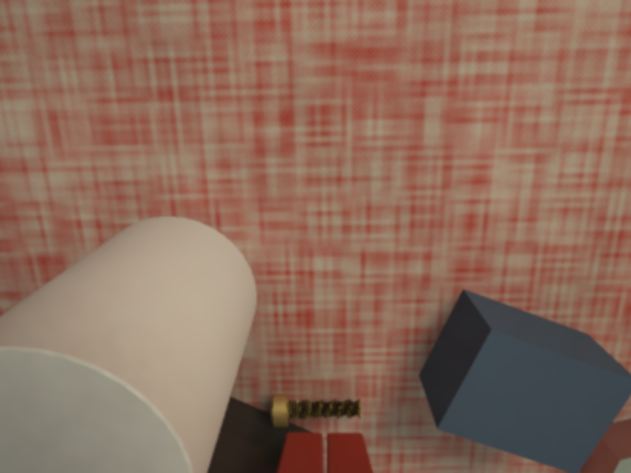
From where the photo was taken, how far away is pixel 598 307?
0.433 ft

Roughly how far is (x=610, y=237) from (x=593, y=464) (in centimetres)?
7.0

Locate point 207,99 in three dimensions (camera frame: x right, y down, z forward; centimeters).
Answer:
(-2.7, -3.4, 11.7)

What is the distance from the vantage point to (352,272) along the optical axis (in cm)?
13.0

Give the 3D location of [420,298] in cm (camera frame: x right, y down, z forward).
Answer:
(3.0, 1.7, 13.2)

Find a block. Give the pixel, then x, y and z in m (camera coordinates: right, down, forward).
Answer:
(523, 383), at (0.050, 0.035, 0.113)

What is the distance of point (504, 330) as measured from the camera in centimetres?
11.1

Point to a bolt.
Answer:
(312, 408)

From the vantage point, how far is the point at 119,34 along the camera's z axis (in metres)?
0.113

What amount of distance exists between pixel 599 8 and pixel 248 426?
140 mm

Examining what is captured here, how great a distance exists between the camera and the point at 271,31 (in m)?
0.112

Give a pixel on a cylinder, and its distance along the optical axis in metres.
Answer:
[93,391], 0.063 metres

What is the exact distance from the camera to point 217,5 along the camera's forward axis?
0.110m

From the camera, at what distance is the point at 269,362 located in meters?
0.139

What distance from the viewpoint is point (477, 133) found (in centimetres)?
11.8

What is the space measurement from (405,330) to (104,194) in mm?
91

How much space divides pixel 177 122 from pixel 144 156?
0.013 metres
